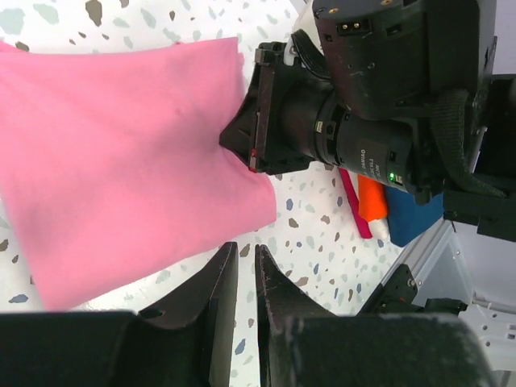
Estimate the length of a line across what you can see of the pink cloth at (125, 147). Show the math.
True span ≈ 21.1 cm
Edges: (103, 54), (155, 271)
Span in the image = sqrt((155 - 103)^2 + (271 - 54)^2) = 223 px
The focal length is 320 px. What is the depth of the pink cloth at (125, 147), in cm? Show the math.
Distance from the camera = focal length * true span / span in the image = 320 * 21.1 / 223 = 30.3 cm
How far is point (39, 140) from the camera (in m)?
0.256
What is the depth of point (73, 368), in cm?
3.4
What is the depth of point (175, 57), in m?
0.321
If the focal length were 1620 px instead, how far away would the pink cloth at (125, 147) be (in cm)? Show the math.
Distance from the camera = focal length * true span / span in the image = 1620 * 21.1 / 223 = 153.3 cm
